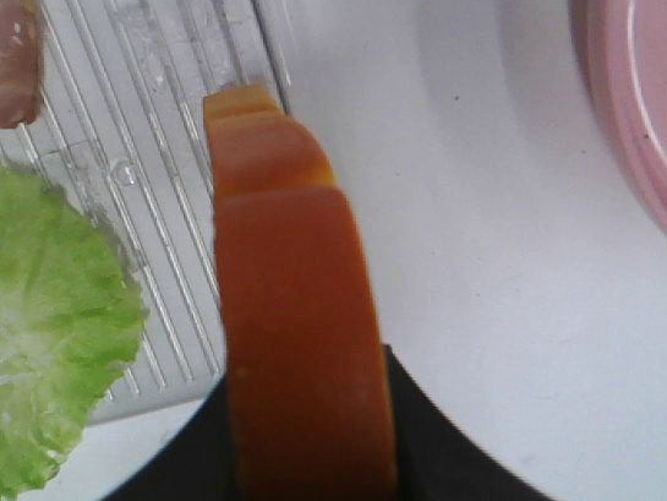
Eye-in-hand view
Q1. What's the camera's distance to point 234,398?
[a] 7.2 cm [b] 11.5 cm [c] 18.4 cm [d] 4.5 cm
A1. a

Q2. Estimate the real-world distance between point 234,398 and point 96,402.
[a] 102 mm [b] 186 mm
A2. b

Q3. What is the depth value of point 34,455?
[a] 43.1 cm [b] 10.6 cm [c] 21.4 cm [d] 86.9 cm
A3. c

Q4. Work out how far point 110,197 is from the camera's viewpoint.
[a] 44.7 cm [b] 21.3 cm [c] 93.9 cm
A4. b

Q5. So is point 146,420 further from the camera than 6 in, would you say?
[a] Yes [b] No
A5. a

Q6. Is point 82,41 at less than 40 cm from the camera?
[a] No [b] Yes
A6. b

